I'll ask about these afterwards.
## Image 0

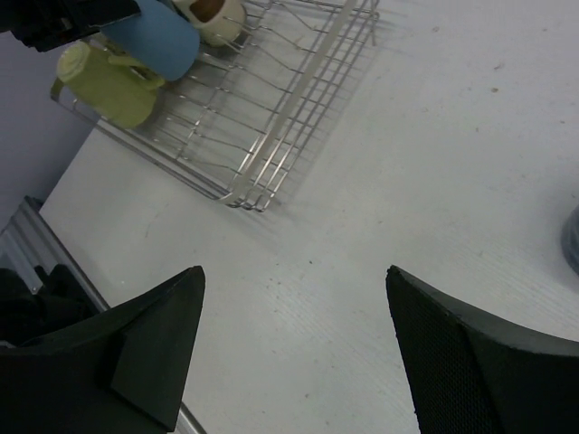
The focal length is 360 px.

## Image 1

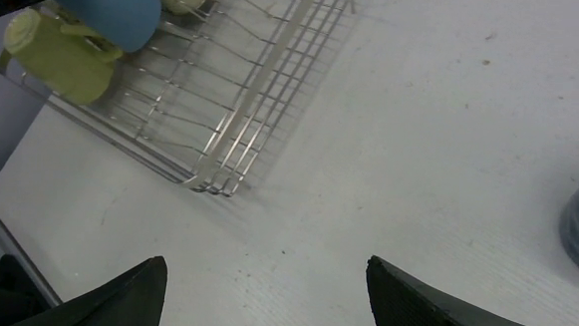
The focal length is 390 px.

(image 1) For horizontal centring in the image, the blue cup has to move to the right.
